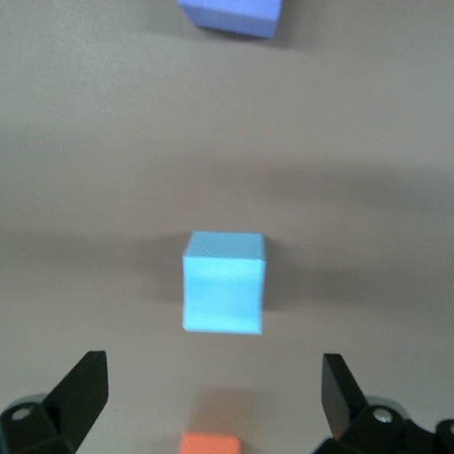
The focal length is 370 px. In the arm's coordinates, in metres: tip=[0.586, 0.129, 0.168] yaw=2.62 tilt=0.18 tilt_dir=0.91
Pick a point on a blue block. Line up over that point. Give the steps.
Blue block: at (223, 282)
Spot straight below the gripper: (229, 268)
Offset right in the image ≈ -0.005 m
Offset up in the image ≈ -0.011 m
Image right, in the arm's axes = (cos(yaw), sin(yaw)) = (cos(2.62), sin(2.62)) = (-0.867, 0.498)
Image up, in the arm's axes = (-sin(yaw), cos(yaw)) = (-0.498, -0.867)
Move = offset right × image right + offset up × image up = -0.005 × (-0.867, 0.498) + (-0.011) × (-0.498, -0.867) = (0.010, 0.007) m
New position = tip + move = (0.586, 0.129) + (0.010, 0.007) = (0.596, 0.136) m
Distance to move = √(0.010² + 0.007²) = 0.012 m
Lined up to begin with (within 0.02 m)? 0.012 < 0.02, so yes
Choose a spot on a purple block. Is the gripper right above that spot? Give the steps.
Purple block: at (232, 15)
Spot straight below the gripper: (229, 268)
Offset right in the image ≈ 0.005 m
Offset up in the image ≈ 0.164 m
Image right, in the arm's axes = (cos(yaw), sin(yaw)) = (cos(2.62), sin(2.62)) = (-0.867, 0.498)
Image up, in the arm's axes = (-sin(yaw), cos(yaw)) = (-0.498, -0.867)
Move = offset right × image right + offset up × image up = 0.005 × (-0.867, 0.498) + 0.164 × (-0.498, -0.867) = (-0.086, -0.140) m
New position = tip + move = (0.586, 0.129) + (-0.086, -0.140) = (0.500, -0.011) m
Distance to move = √((-0.086)² + (-0.140)²) = 0.164 m
Lined up (within 0.02 m)? 0.164 ≥ 0.02, so no
